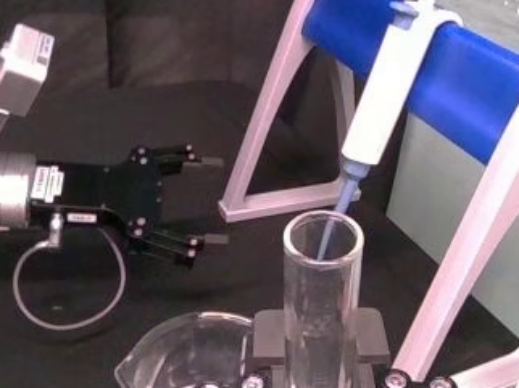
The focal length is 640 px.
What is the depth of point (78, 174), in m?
0.490
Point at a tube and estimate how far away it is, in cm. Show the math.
Position in the image: (319, 303)
Endpoints: (284, 336), (353, 336)
Size in the image = 353 - 284 = 69 px
True size ~ 1.5 cm
Distance from the camera = focal length * true size / size in the image = 640 * 1.5 / 69 = 13.9 cm
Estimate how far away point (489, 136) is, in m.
0.400
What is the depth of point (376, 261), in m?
0.633
